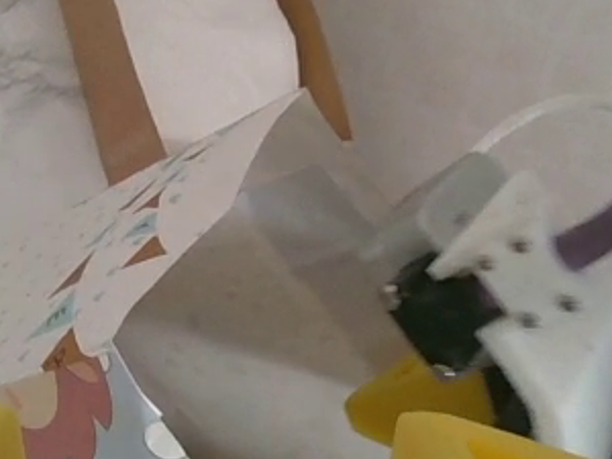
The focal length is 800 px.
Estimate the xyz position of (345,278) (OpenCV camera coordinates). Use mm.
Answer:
(12, 15, 255)

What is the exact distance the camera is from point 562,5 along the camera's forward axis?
2.098ft

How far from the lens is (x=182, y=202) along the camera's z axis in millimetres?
198

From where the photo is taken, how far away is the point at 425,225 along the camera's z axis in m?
0.179

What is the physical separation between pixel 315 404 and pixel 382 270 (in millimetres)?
132

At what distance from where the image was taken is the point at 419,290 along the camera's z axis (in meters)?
0.175

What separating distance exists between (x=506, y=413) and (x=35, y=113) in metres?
0.368

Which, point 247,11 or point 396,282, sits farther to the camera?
point 247,11

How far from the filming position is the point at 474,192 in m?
0.190

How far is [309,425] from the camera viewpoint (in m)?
0.312

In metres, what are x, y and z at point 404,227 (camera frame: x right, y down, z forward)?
(0.021, -0.001, 0.182)

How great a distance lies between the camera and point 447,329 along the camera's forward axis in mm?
176

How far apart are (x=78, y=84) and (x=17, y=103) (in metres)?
0.052

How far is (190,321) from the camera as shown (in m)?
0.290

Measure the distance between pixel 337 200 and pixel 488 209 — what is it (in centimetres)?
6.3

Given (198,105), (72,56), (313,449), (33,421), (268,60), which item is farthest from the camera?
(268,60)

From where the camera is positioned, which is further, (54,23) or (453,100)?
(453,100)

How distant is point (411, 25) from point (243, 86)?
0.192m

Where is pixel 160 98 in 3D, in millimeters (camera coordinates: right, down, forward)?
(-98, -88, 526)

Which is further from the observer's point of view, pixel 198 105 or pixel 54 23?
pixel 198 105

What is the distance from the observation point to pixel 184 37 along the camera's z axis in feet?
1.846

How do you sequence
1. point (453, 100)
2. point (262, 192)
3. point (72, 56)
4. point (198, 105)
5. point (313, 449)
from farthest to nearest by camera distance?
1. point (453, 100)
2. point (198, 105)
3. point (72, 56)
4. point (313, 449)
5. point (262, 192)

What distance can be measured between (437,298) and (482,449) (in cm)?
9.0
